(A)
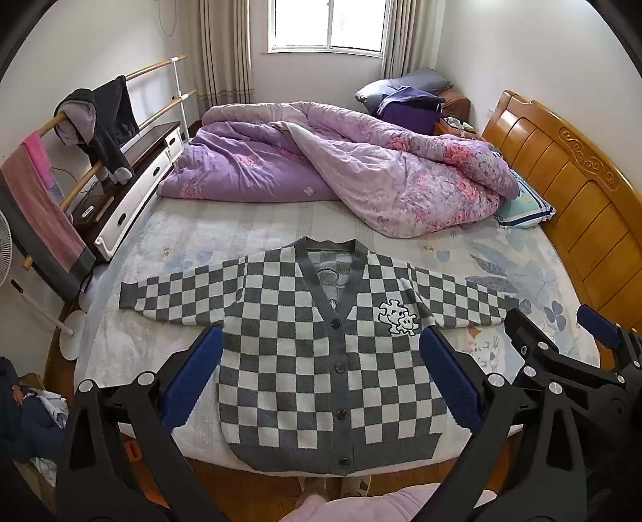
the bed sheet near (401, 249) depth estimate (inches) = 33.3
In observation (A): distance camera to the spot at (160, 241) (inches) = 31.0
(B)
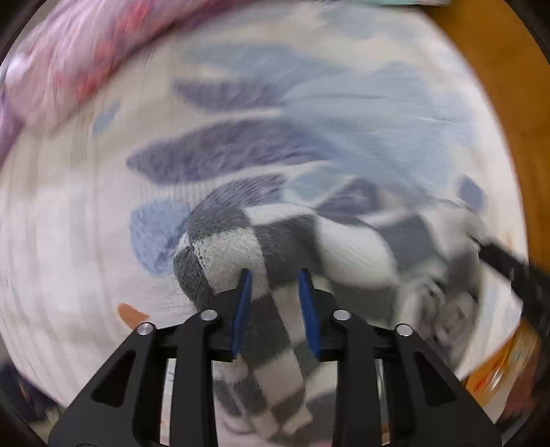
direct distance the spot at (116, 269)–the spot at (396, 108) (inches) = 19.8
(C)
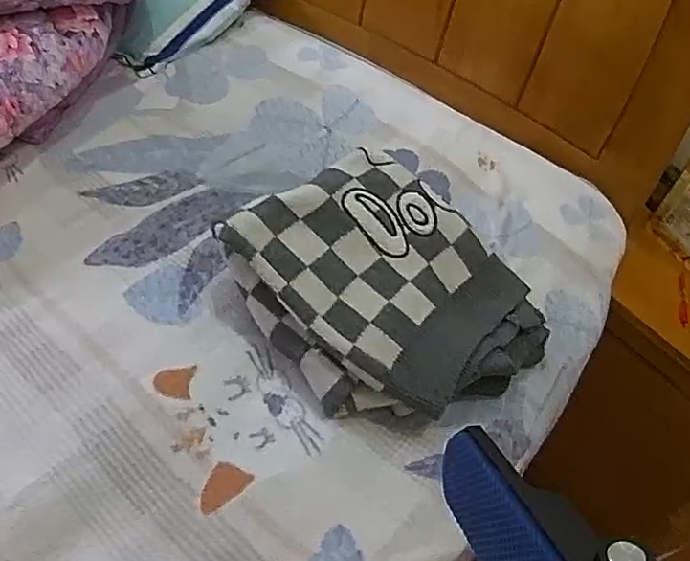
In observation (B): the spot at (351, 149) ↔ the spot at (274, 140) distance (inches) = 4.1
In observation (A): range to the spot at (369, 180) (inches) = 35.3
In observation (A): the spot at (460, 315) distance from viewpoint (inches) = 26.0
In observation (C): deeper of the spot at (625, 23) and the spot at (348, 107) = spot at (348, 107)
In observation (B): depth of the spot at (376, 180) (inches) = 10.2
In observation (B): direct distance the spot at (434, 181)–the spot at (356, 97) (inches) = 7.0
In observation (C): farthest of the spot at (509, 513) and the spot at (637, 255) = spot at (637, 255)
